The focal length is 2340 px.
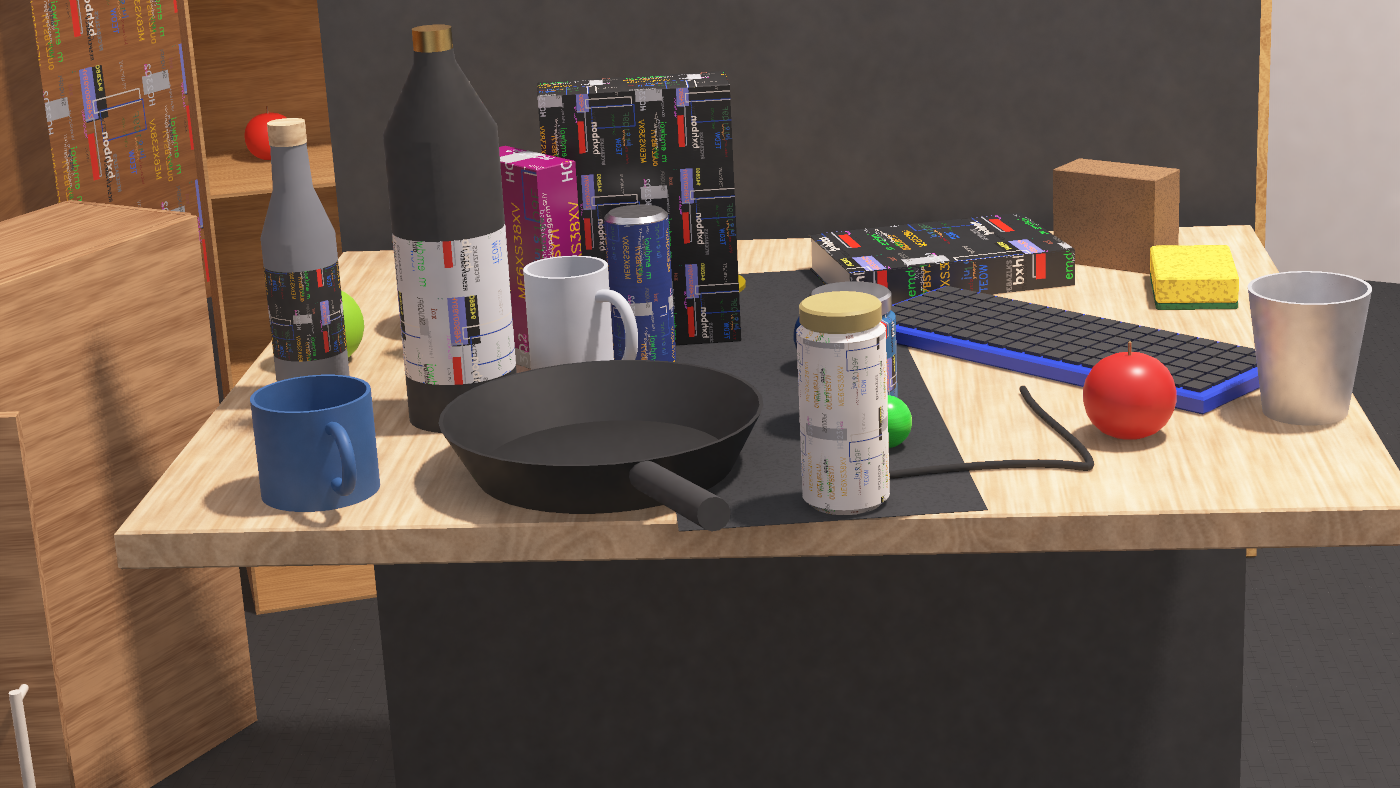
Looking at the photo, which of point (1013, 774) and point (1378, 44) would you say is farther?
point (1378, 44)

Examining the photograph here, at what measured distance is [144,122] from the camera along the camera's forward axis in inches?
183.95

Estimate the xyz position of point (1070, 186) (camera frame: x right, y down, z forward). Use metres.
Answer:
(0.346, -0.194, 2.189)

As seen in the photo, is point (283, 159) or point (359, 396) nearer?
point (359, 396)

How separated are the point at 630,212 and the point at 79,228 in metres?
1.044

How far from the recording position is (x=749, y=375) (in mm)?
1937

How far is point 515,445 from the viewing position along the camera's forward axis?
70.42 inches

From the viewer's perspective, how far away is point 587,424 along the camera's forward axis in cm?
182.7

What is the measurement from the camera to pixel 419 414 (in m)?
1.845

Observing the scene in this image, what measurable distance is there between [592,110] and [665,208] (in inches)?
4.11

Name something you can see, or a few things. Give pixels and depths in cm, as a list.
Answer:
- bottle [301,264]: 187.6 cm
- sponge [1193,277]: 204.4 cm

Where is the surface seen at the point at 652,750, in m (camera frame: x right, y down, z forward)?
(-0.053, 0.394, 2.592)

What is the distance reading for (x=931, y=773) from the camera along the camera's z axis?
2.577 m

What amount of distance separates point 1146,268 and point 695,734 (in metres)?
0.768

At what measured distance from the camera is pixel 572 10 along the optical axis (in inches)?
91.93

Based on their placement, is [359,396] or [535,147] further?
[535,147]

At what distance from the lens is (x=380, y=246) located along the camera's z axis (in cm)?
242.8

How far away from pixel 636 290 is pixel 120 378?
0.979 meters
